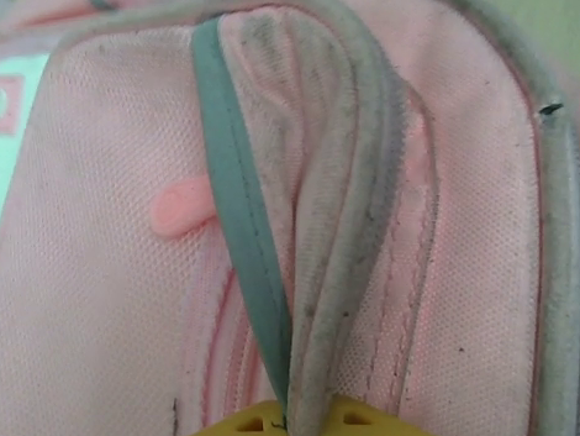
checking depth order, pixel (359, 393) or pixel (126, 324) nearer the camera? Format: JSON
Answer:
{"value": "pixel (359, 393)"}
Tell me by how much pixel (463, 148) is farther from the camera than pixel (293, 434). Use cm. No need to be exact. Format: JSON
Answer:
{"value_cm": 3}
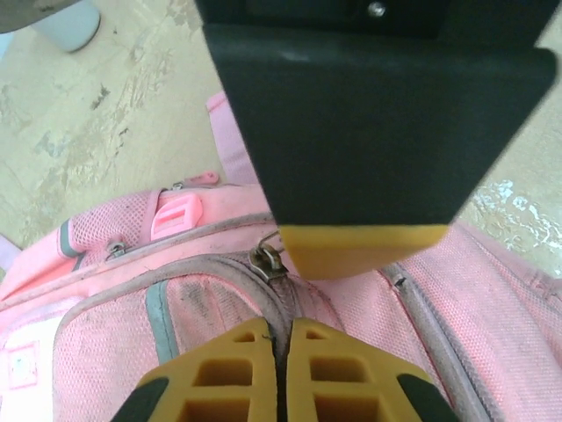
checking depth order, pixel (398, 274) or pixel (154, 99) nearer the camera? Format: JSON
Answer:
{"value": "pixel (398, 274)"}
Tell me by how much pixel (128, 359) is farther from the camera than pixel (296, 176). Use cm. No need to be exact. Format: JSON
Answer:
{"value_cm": 8}
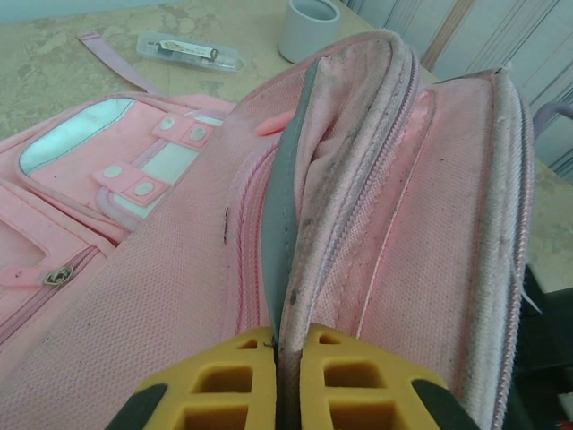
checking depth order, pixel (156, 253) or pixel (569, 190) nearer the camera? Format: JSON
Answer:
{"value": "pixel (156, 253)"}
